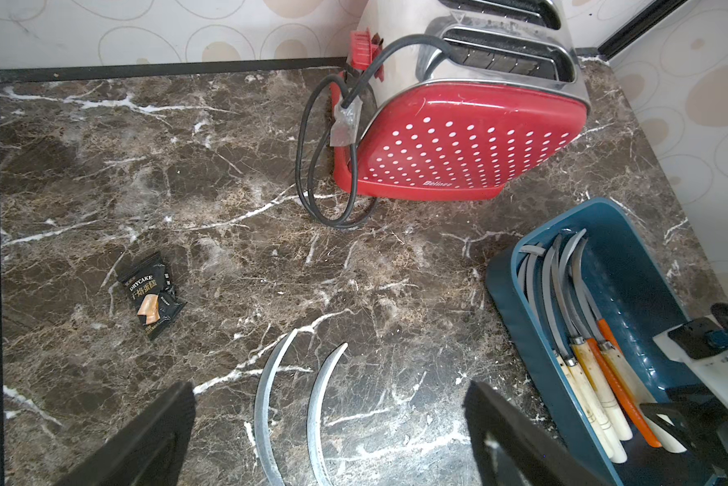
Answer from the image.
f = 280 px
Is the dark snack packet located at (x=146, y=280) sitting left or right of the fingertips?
In this image, the dark snack packet located at (x=146, y=280) sits on the gripper's left.
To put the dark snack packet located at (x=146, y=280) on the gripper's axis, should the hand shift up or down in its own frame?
In gripper coordinates, pointing straight at the dark snack packet located at (x=146, y=280) requires the gripper to move down.
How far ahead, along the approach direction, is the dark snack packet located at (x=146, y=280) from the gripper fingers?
Measured along the approach axis, the fingertips are short of the dark snack packet located at (x=146, y=280) by 195 millimeters.
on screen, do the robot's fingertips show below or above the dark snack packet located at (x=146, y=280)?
In the image, the robot's fingertips are below the dark snack packet located at (x=146, y=280).
